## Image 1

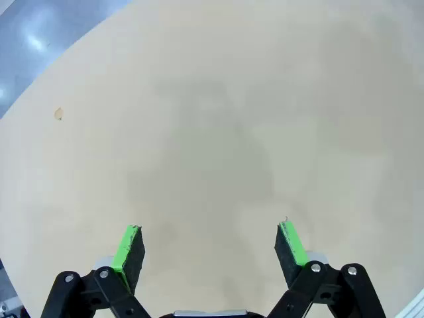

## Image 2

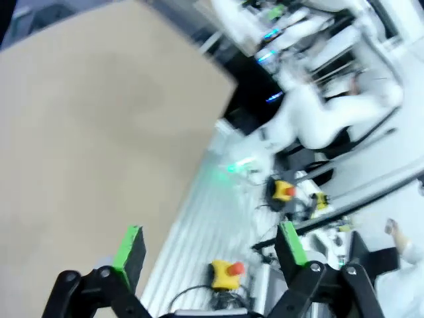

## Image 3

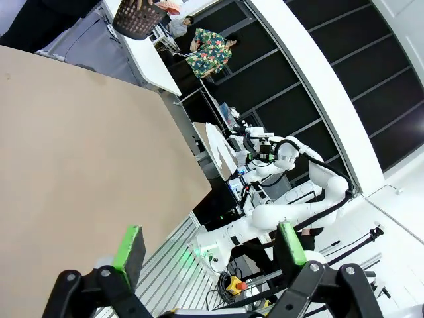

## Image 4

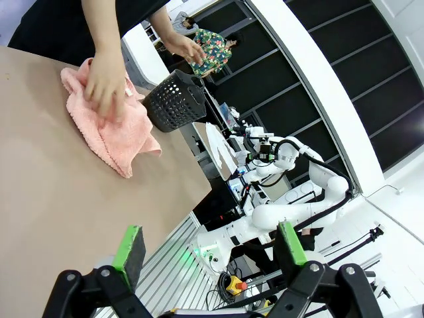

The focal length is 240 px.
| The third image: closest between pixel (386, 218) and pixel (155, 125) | Pixel (155, 125) |
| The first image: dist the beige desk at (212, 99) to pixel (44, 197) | 26.3 cm |
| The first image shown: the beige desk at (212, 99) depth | 26.7 cm |
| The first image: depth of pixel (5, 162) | 29.3 cm |
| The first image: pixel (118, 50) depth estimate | 29.1 cm |
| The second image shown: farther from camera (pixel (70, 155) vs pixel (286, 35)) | Pixel (286, 35) |
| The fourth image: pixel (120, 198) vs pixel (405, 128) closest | Pixel (120, 198) |
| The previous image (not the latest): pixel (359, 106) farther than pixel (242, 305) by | 334.6 cm |
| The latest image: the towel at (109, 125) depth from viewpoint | 58.8 cm |
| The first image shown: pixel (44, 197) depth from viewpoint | 27.6 cm |
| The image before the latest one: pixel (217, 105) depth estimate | 446.5 cm |
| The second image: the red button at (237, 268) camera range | 61.8 cm |
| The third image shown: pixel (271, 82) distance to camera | 461.9 cm |
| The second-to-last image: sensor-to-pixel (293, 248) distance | 12.5 cm |
